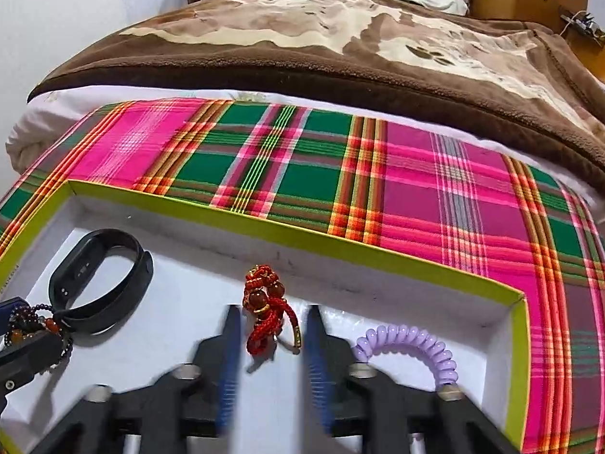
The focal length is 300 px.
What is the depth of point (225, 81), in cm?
37.5
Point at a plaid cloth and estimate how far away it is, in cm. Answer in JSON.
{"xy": [400, 187], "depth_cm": 18.2}
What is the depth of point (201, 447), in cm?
10.0
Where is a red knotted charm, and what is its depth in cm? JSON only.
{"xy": [263, 290], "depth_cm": 12.6}
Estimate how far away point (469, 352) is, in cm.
11.3
